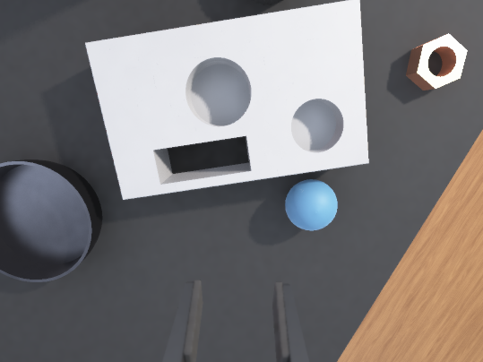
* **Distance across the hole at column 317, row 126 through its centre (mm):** 35
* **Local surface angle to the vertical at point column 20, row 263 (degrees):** 6
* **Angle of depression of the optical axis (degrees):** 80
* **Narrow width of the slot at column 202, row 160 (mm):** 24
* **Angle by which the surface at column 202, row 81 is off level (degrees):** 1
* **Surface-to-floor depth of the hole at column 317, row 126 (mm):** 18
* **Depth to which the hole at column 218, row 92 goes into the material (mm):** 27
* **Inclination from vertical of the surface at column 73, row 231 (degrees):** 90
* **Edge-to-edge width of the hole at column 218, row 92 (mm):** 43
